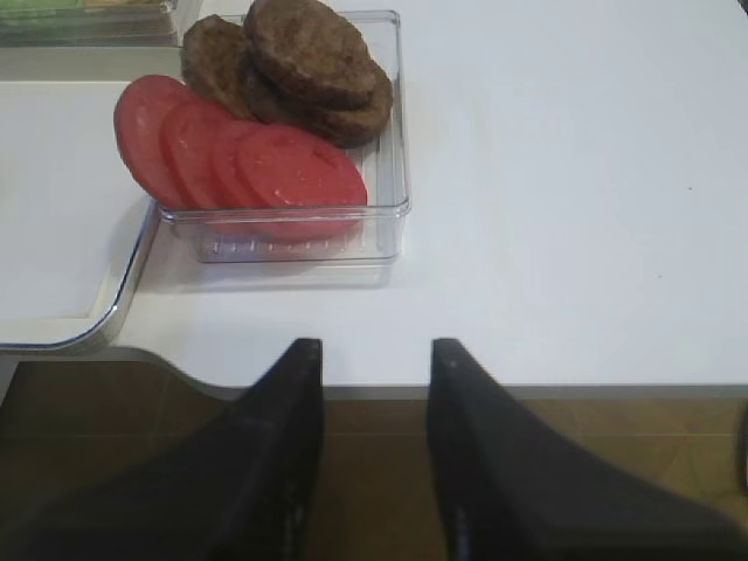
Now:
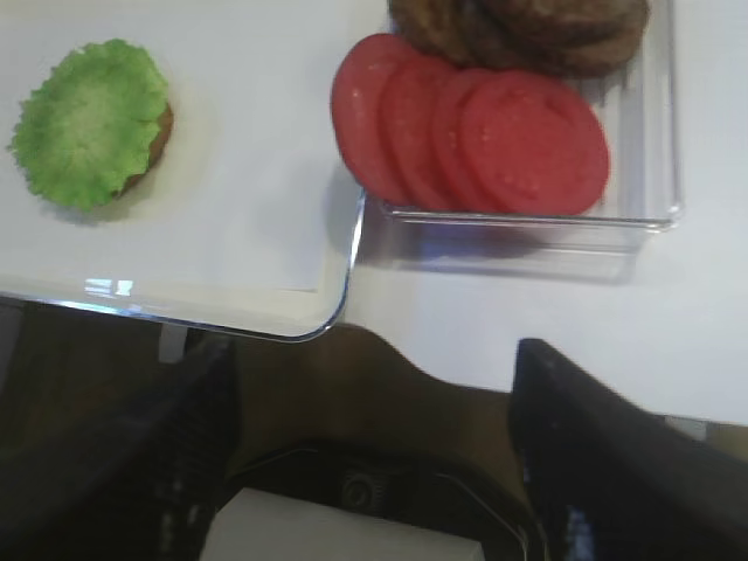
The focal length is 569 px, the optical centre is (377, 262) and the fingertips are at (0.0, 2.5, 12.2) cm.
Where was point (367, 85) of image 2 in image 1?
[152, 109]
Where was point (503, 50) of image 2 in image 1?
[278, 111]
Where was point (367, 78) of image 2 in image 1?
[152, 104]
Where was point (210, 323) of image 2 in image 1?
out of view
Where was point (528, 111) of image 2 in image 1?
[299, 155]
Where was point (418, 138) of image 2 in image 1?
[199, 156]
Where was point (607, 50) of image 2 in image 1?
[359, 116]
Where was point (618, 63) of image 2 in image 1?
[370, 129]
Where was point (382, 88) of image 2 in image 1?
[167, 114]
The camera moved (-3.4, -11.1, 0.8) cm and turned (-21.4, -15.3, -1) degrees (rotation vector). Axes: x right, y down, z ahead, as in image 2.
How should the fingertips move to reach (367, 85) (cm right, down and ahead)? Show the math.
Match in image 1: (152, 109)
Lens distortion: small
Corrected for the turn = (152, 109) rotated by (21.4, 15.3, 1) degrees = (295, -139)
Disparity in y = -139 - 85 = -224 px
Pixels from centre = -139 - 262 = -401 px
Depth = (focal length × move down - pixels from centre × move ahead) / disparity = (569 × (-11.1) - (-401) × 0.8) / (-224) = (-6315.9 - (-320.8)) / (-224) = -5995.1 / (-224) = 26.8 cm
Right of the camera = (x - centre x) × depth / focal length = (367 - 377) × 26.8 / 569 = -0.5 cm
Down from the camera = (y - centre y) × depth / focal length = (85 - 262) × 26.8 / 569 = -8.3 cm
Offset = (right, down, depth) - fingertips = (-0.5, -8.3, 26.8) - (0.0, 2.5, 12.2) = (-0.5, -10.8, 14.6) cm
Would closing now pinch that exact spot? no
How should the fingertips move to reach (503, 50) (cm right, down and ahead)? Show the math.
Match in image 1: (278, 111)
Lens distortion: small
Corrected for the turn = (278, 111) rotated by (21.4, 15.3, 1) degrees = (434, -154)
Disparity in y = -154 - 50 = -204 px
Pixels from centre = -154 - 262 = -416 px
Depth = (focal length × move down - pixels from centre × move ahead) / disparity = (569 × (-11.1) - (-416) × 0.8) / (-204) = (-6315.9 - (-332.8)) / (-204) = -5983.1 / (-204) = 29.3 cm
Right of the camera = (x - centre x) × depth / focal length = (503 - 377) × 29.3 / 569 = 6.5 cm
Down from the camera = (y - centre y) × depth / focal length = (50 - 262) × 29.3 / 569 = -10.9 cm
Offset = (right, down, depth) - fingertips = (6.5, -10.9, 29.3) - (0.0, 2.5, 12.2) = (6.5, -13.4, 17.1) cm
Would closing now pinch that exact spot? no
